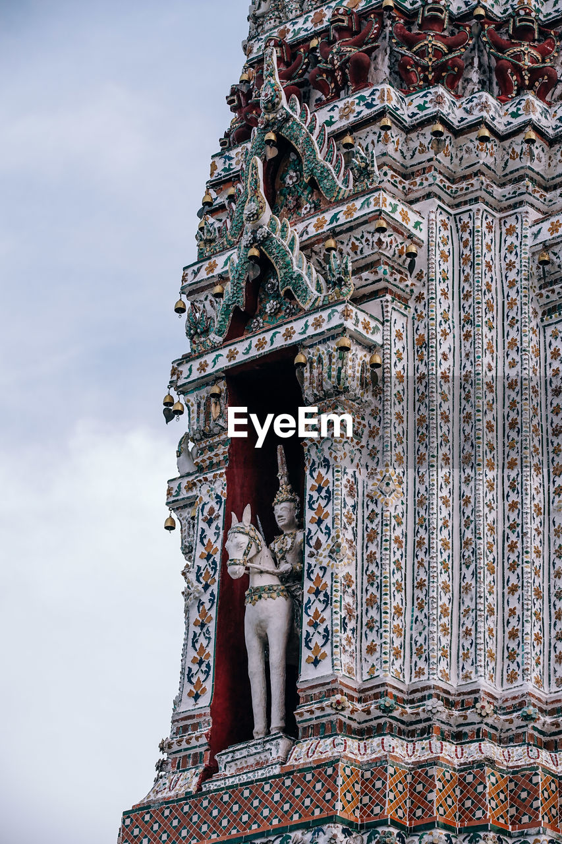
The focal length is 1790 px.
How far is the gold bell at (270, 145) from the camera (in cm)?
1596.9
